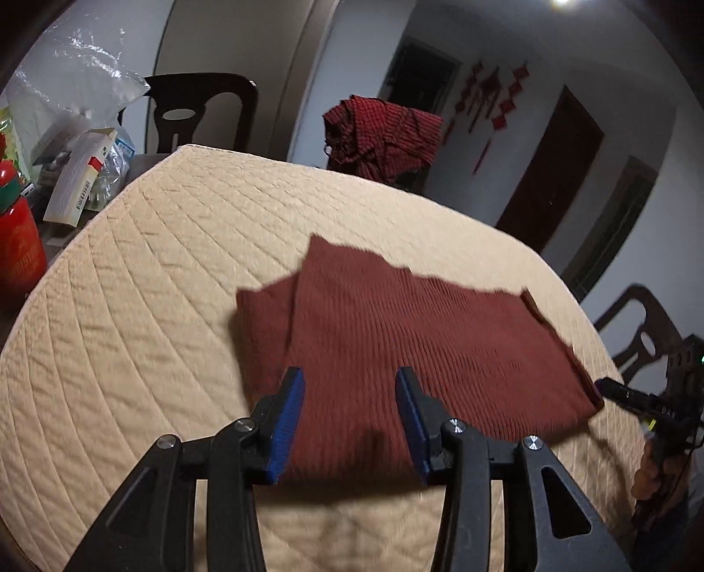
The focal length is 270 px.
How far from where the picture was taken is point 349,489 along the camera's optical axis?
121mm

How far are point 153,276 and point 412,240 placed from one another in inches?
12.32

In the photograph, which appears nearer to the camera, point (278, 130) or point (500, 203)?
point (278, 130)

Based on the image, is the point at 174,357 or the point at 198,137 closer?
the point at 174,357

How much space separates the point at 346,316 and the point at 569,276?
3090 millimetres

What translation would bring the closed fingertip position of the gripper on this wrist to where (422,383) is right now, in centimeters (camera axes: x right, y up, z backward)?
(4.9, -1.7, -3.5)

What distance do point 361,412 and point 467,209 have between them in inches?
107.52

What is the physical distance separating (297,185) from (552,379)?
0.42 m

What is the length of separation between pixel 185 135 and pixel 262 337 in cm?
65.5

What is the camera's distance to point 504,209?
2.03 meters

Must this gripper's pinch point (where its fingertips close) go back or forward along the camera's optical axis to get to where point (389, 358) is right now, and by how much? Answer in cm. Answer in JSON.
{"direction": "forward", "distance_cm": 4.0}

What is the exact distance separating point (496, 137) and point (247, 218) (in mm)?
2678

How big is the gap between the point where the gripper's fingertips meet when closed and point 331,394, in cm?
1.9

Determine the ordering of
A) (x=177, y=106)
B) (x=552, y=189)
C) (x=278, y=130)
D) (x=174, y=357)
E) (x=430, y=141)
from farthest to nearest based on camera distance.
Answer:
(x=552, y=189) → (x=430, y=141) → (x=278, y=130) → (x=177, y=106) → (x=174, y=357)

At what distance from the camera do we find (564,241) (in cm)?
216.7

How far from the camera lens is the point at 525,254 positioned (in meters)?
0.54

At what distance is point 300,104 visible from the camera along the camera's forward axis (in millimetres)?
757

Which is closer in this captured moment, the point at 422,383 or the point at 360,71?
the point at 422,383

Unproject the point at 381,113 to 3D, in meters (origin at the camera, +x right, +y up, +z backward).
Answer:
(0.130, 0.714, -0.843)

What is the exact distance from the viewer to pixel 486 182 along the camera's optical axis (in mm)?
2139

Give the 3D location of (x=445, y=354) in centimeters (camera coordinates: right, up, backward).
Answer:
(7.3, -3.9, -18.9)

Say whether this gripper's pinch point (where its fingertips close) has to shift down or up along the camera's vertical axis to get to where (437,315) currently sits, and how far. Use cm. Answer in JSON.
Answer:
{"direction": "up", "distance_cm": 2.3}

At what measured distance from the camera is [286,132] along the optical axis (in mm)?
824

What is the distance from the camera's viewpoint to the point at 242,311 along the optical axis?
0.17m

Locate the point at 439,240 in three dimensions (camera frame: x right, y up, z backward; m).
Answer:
(0.142, 0.095, -0.395)

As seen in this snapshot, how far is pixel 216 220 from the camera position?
260 millimetres

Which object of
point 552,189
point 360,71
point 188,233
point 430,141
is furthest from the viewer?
point 552,189
